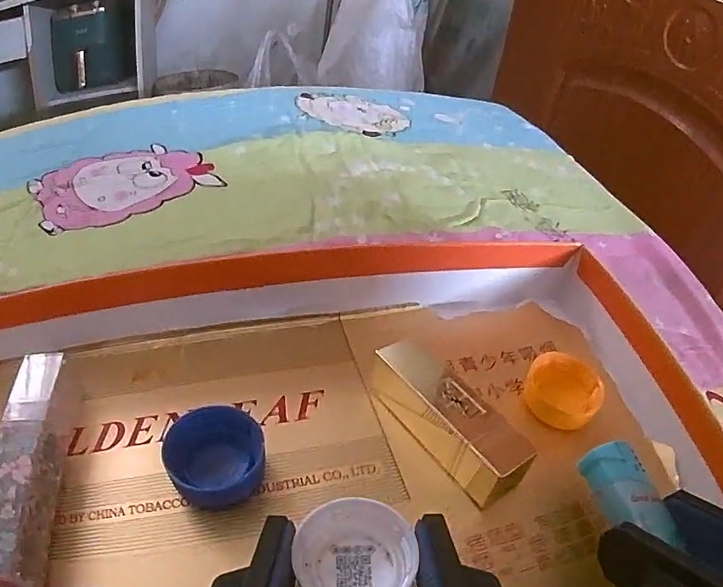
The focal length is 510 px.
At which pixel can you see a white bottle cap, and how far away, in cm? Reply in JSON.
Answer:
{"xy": [355, 556], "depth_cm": 10.9}

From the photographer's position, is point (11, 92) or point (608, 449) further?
point (11, 92)

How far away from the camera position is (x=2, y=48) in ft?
3.40

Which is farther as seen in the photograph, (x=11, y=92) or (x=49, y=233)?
(x=11, y=92)

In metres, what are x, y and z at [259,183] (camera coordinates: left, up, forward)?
(0.059, 0.066, 0.289)

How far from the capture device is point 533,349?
0.20 metres

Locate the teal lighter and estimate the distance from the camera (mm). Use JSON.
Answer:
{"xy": [621, 487], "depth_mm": 126}

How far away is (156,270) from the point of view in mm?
166

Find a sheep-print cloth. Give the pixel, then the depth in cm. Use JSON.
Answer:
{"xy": [215, 172], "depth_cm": 29.7}

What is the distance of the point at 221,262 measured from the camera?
0.567 ft

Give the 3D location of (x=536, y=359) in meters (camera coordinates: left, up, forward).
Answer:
(-0.066, -0.023, 0.180)

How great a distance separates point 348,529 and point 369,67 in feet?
4.25

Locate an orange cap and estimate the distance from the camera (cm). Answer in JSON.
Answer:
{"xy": [564, 389], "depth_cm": 17.3}

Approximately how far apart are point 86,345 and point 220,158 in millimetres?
178

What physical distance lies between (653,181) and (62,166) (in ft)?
2.17

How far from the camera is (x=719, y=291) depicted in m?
0.50

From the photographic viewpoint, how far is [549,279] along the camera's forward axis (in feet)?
0.72

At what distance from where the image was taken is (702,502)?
0.12m

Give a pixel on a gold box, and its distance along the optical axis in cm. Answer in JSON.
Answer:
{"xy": [452, 434], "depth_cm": 14.4}

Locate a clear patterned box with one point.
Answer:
(18,483)

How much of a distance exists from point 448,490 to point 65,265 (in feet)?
0.67

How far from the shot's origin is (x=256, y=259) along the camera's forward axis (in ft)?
0.58

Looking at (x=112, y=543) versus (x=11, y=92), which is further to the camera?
(x=11, y=92)
